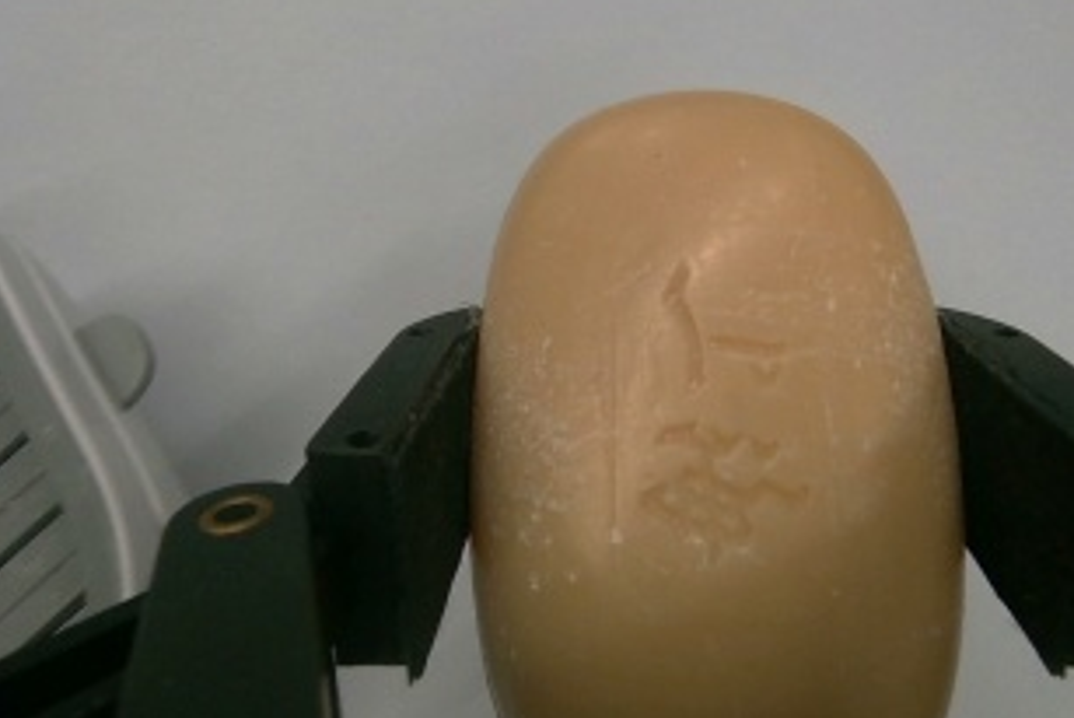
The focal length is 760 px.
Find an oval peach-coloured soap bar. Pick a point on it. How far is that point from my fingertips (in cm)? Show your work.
Where the fingertips would meet: at (687, 369), depth ≈ 11.4 cm
Oval peach-coloured soap bar: at (718, 527), depth ≈ 7.0 cm
Forward = object depth - fingertip depth = 7.0 - 11.4 = -4.4 cm
Right of the fingertips ≈ -0.1 cm
Down from the fingertips ≈ 1.2 cm
Straight-line distance = √(forward² + right² + down²) = √((-4.4)² + (-0.1)² + 1.2²) = 4.6 cm
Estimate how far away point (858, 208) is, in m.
0.085
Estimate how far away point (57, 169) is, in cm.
20.9
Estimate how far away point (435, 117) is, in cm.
21.5
